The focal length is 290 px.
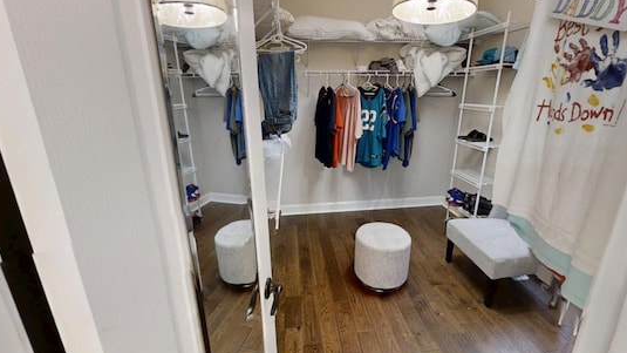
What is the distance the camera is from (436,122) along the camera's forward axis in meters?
3.39

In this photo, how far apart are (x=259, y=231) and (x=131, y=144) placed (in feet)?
1.89

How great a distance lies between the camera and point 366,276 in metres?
2.17

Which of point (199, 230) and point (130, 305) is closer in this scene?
point (130, 305)

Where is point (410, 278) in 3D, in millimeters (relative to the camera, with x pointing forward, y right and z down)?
(2342, 808, 834)

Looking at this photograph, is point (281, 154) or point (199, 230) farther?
point (281, 154)

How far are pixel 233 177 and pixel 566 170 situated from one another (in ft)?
2.56

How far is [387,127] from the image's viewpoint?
304cm

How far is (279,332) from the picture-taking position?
1.85m

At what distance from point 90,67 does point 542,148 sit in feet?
2.88

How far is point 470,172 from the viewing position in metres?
3.06

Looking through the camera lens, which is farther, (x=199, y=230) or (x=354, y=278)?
(x=354, y=278)

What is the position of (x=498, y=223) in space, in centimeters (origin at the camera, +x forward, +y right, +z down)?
(227, 151, 38)

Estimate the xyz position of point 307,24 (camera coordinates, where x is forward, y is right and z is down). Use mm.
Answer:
(2675, -46, -1448)

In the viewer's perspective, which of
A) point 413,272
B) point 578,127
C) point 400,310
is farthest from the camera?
point 413,272

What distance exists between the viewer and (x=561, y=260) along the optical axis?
0.65 metres

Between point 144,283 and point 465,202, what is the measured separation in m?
3.13

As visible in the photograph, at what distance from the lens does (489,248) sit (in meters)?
1.98

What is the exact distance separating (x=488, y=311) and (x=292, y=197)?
7.30 ft

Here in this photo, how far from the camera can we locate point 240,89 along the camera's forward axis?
2.20 ft

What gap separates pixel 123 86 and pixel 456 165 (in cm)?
365

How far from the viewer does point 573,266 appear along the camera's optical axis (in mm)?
598

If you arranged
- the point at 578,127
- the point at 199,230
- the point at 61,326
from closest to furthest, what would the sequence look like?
the point at 61,326, the point at 199,230, the point at 578,127
